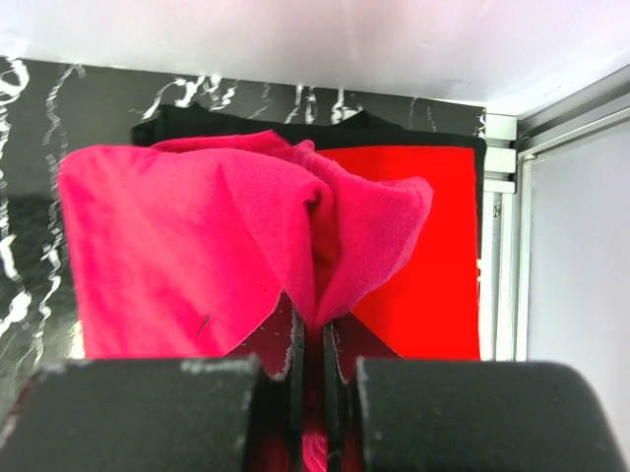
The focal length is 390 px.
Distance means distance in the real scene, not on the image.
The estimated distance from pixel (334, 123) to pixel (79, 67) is 200 millimeters.
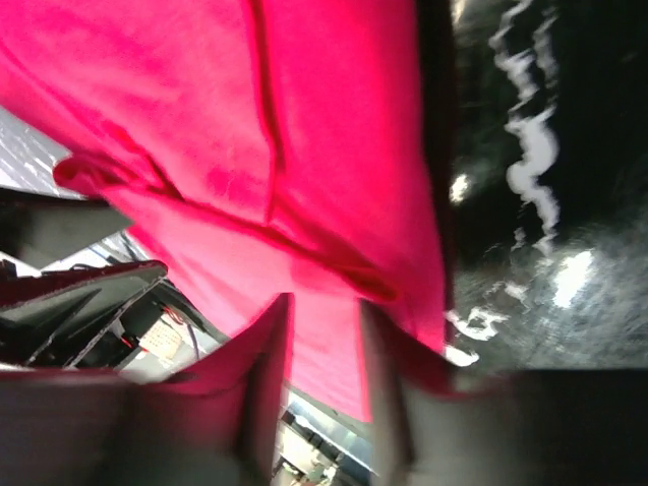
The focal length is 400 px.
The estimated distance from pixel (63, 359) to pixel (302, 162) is 200 millimeters.
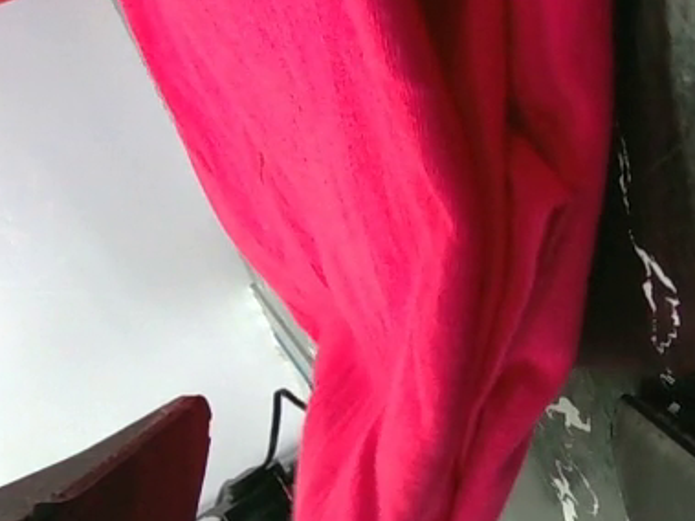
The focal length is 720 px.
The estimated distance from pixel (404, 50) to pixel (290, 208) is 150 millimeters.
